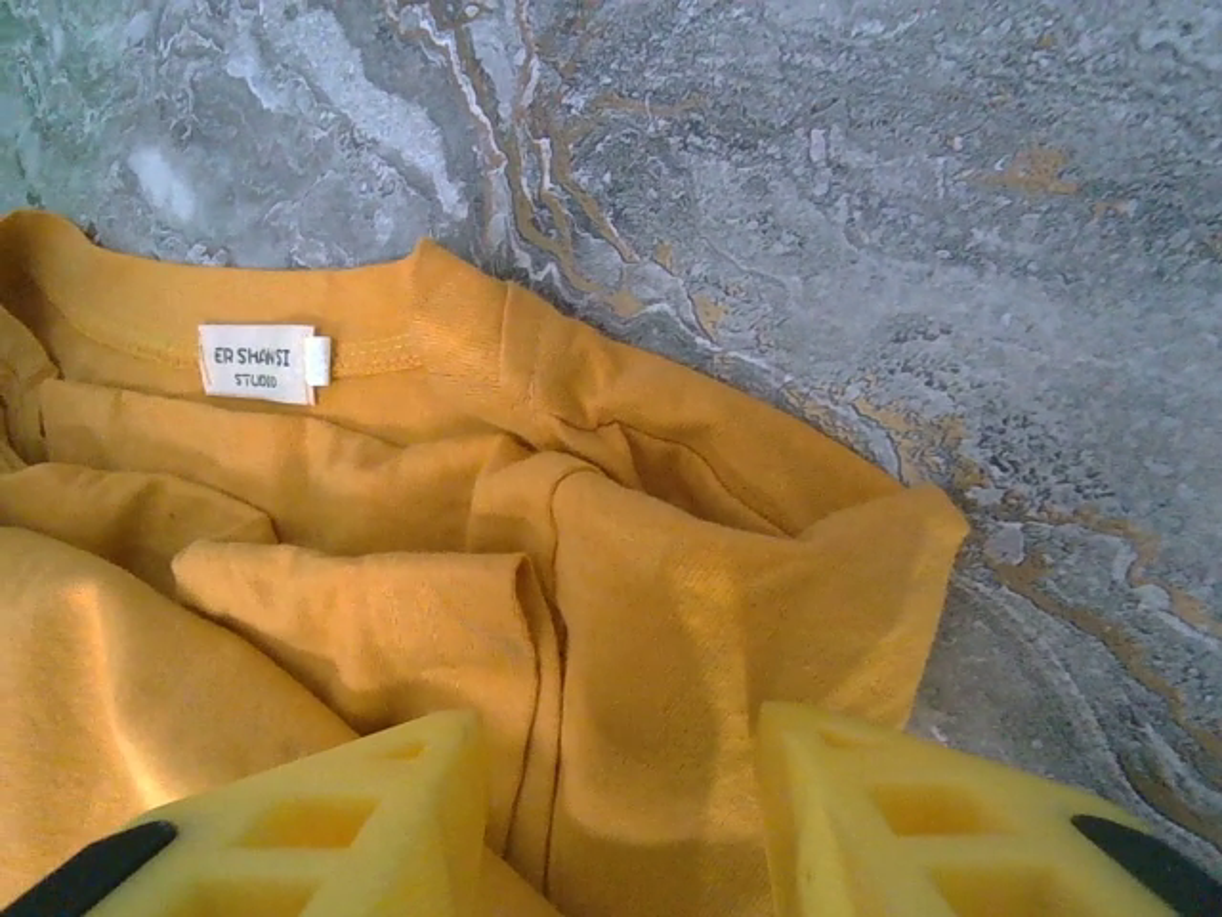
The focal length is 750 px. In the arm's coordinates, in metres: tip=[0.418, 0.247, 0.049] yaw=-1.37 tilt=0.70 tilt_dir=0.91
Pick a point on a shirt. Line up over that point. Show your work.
Shirt: pixel (726, 612)
Going straight down, the gripper lands at: (632, 735)
Error right in the picture ≈ 0.013 m
Error up in the picture ≈ 0.017 m
Picture right, in the arm's axes = (cos(yaw), sin(yaw)) = (cos(-1.37), sin(-1.37)) = (0.199, -0.980)
Picture up, in the arm's axes = (-sin(yaw), cos(yaw)) = (0.980, 0.199)
Move = error right × picture right + error up × picture up = 0.013 × (0.199, -0.980) + 0.017 × (0.980, 0.199) = (0.019, -0.009) m
New position = tip + move = (0.418, 0.247) + (0.019, -0.009) = (0.437, 0.238) m
Length of the move = √(0.019² + (-0.009)²) = 0.021 m
Lined up before moving (within 0.02 m)? 0.021 ≥ 0.02, so no
